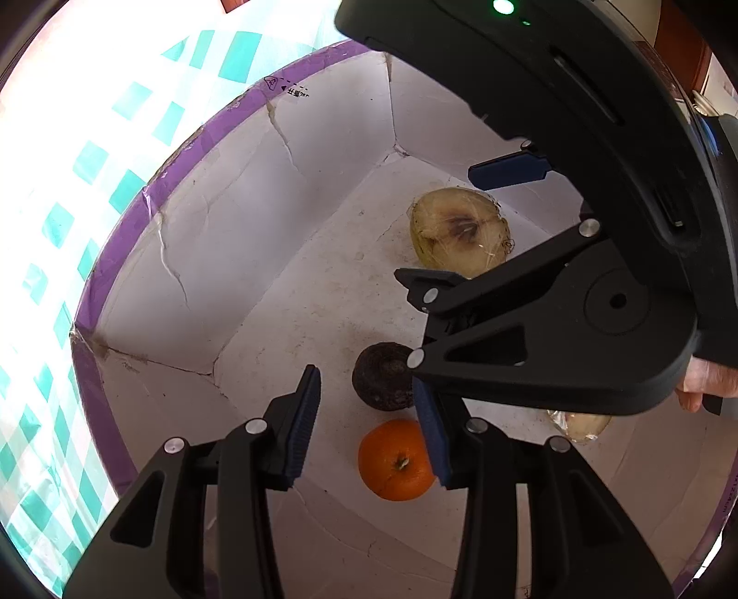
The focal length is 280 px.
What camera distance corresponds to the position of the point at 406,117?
0.180 metres

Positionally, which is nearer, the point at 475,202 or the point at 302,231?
the point at 475,202

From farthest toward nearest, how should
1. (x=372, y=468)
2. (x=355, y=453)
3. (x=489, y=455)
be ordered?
1. (x=355, y=453)
2. (x=372, y=468)
3. (x=489, y=455)

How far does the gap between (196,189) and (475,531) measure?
6.68 inches

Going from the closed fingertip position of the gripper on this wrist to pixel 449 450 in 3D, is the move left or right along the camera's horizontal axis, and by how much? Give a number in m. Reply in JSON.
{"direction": "right", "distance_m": 0.024}

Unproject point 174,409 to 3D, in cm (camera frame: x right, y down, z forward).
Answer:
(-9.6, 5.3, 11.0)

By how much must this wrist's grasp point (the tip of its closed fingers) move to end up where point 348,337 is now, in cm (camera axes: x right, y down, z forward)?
(-1.2, -1.3, 4.5)

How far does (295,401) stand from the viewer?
0.092 m

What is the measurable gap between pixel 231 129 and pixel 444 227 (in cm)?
13.0

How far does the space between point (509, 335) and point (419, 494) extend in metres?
0.098

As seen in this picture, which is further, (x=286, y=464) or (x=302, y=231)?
(x=302, y=231)

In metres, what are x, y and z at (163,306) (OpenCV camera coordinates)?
(-0.111, 0.002, 0.126)

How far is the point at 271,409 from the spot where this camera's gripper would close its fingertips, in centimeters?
5.3

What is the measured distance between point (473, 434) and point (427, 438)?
0.062 ft

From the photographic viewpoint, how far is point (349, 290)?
0.186m

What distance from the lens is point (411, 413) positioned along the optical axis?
154 millimetres

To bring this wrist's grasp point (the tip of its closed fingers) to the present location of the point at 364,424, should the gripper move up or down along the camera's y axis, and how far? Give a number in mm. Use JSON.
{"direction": "down", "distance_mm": 36}

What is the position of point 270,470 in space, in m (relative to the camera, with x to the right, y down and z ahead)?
(-0.026, 0.045, 0.064)

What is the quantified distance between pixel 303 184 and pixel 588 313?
0.176 metres

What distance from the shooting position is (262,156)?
139 millimetres

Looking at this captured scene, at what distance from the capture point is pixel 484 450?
65mm

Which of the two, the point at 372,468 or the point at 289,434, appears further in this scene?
the point at 372,468

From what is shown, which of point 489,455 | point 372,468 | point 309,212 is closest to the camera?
point 489,455

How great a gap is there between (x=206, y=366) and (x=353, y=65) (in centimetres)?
22.4

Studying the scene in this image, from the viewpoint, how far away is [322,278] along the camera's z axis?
0.191 m

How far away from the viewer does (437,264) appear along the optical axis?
0.515 ft

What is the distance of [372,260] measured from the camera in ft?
0.626
